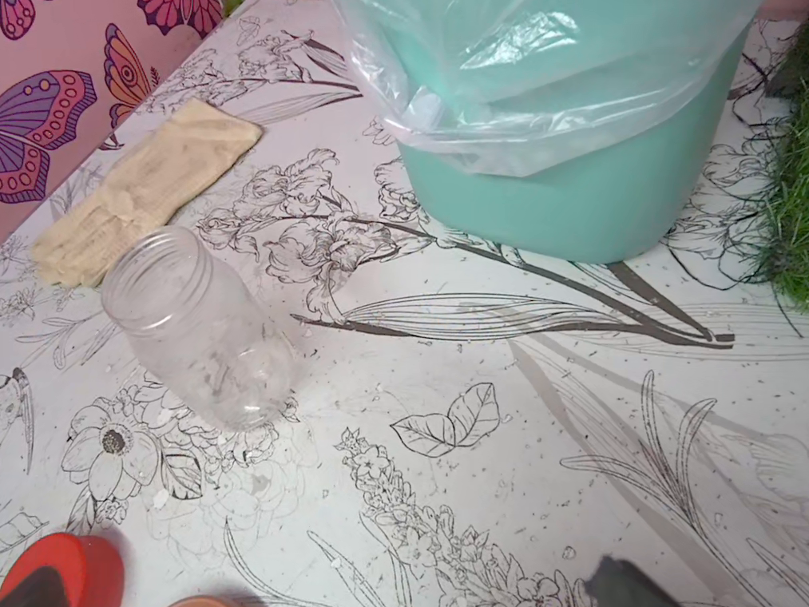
If the gripper always grabs whichever remaining object is closest to the camera, would it grab the jar earlier than the beige glove?
(1) yes
(2) no
(1)
If the beige glove gets towed away from the middle of the image, which side goes first, right or left?
(1) right
(2) left
(2)
After mirroring the image top-to-bottom, which would appear higher, the beige glove or the jar?
(1) the beige glove
(2) the jar
(2)
Say the jar is blown leftward. Does it drift toward the edge or the middle of the image?
(1) the middle
(2) the edge
(2)
To centre the jar in view, should the wrist camera pan left or right?
(1) left
(2) right
(1)
Sweeping upward from the bottom border of the picture, would the beige glove be reached before the jar?
(1) yes
(2) no
(2)
